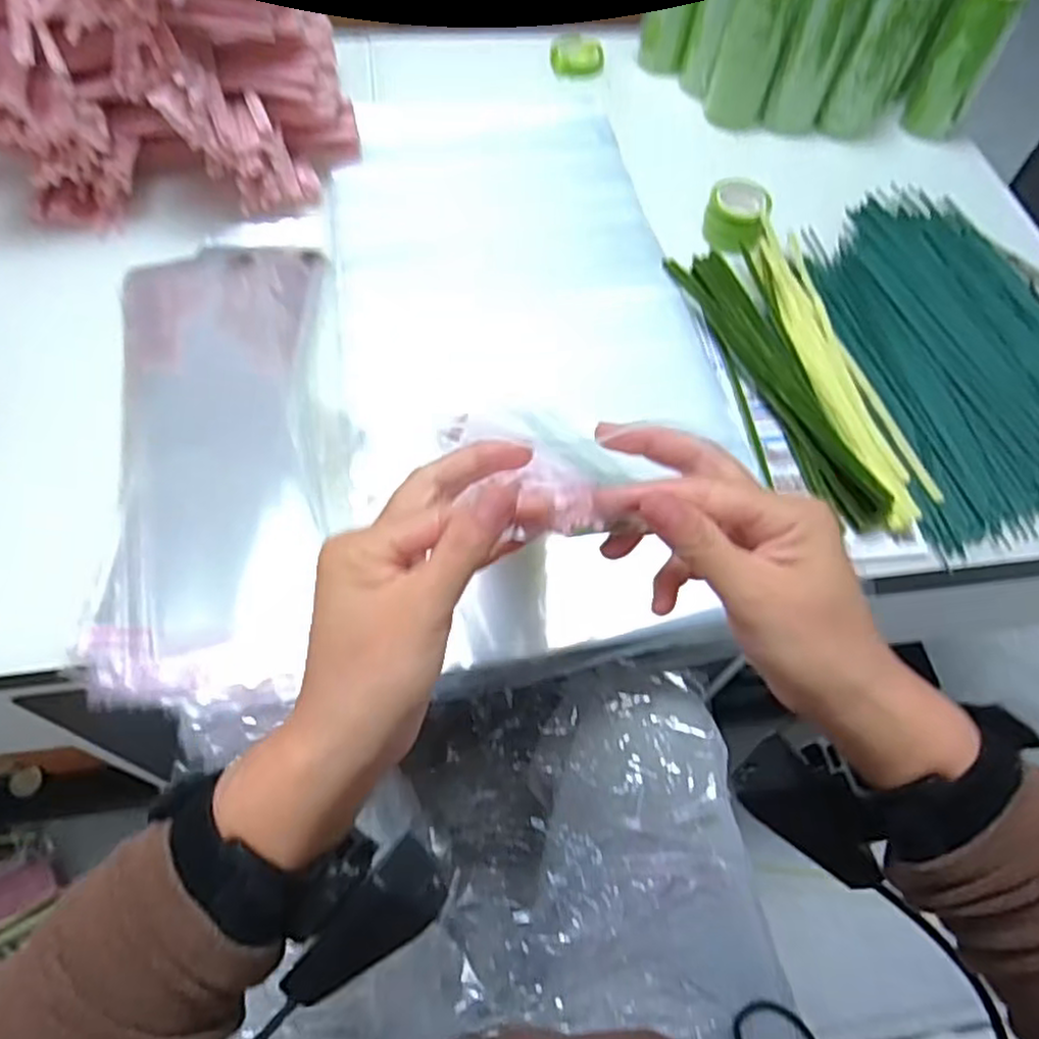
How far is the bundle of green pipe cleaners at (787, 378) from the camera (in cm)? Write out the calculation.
Edge pixels: (696, 257), (873, 528)
Physical span ~ 27.4 cm
Span in the image = sqrt((873 - 696)**2 + (528 - 257)**2) = 324 px
Focal length ~ 720 px
Depth = focal length * physical span / span in the image = 720 * 27.4 / 324 = 60.9 cm
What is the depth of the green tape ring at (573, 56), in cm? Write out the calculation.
Edge pixels: (549, 56), (604, 56)
Physical span ~ 6.6 cm
Span in the image = 604 - 549 = 55 px
Depth = focal length * physical span / span in the image = 720 * 6.6 / 55 = 86.4 cm
